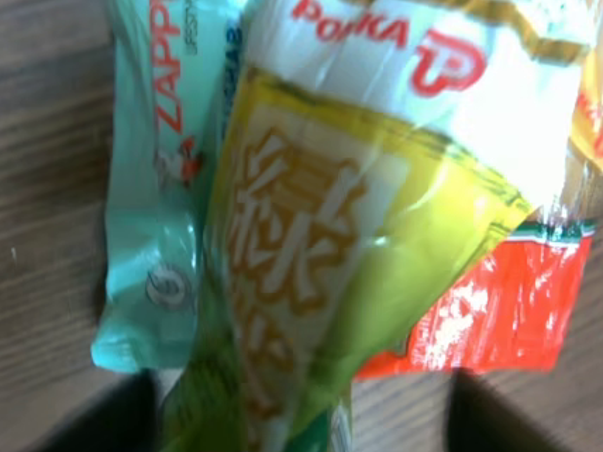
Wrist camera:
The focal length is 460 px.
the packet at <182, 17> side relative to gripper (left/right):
left
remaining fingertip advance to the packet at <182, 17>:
3cm
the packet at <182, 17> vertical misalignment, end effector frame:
7cm up
